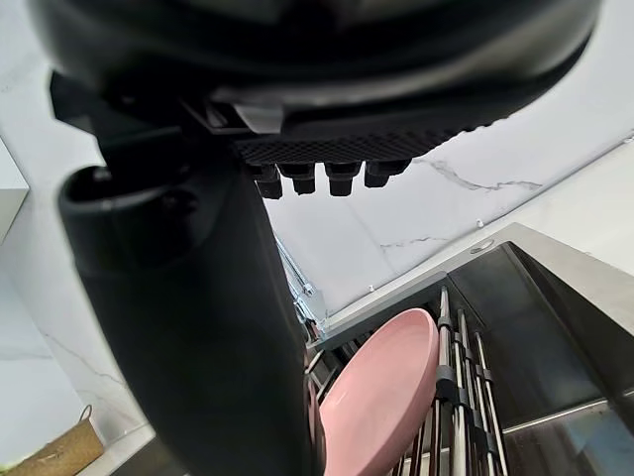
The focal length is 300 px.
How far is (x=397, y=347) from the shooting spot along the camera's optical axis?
30.0 cm

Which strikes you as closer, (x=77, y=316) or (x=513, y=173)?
(x=513, y=173)

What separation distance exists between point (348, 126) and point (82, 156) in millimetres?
939

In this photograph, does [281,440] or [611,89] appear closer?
[281,440]

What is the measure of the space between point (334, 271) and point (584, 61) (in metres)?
0.489

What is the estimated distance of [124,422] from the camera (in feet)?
2.955

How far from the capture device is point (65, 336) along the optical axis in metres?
0.944

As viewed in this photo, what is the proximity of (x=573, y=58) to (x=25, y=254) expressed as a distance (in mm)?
1335

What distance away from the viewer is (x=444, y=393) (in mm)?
219

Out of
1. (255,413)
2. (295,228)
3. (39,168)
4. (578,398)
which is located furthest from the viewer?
(39,168)

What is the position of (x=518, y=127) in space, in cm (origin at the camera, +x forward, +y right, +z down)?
(44.0, 29.1, -16.6)

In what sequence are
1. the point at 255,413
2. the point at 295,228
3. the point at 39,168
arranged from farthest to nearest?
the point at 39,168, the point at 295,228, the point at 255,413

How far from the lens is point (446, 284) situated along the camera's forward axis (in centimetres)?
35.8

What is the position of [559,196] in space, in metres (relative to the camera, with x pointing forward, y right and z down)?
(0.428, 0.342, -0.063)

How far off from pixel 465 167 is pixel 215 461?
0.510m

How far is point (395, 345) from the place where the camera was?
1.001 feet

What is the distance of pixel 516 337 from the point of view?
1.078 feet

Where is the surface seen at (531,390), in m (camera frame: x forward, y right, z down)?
(0.334, 0.237, 0.168)

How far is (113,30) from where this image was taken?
0.040 meters

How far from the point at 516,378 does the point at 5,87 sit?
4.399 feet

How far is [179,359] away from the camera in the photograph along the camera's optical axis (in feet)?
0.168

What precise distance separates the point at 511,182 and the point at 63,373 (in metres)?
1.396

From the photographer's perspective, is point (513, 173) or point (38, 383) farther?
point (38, 383)
